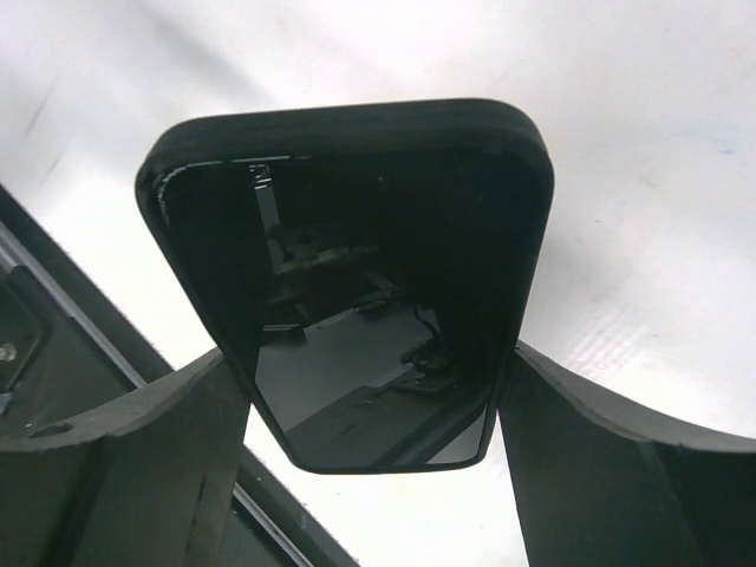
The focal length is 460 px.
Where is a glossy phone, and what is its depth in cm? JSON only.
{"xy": [354, 284], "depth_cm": 10.0}
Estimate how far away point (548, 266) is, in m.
0.246
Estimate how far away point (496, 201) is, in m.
0.085
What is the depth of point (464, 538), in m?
0.257
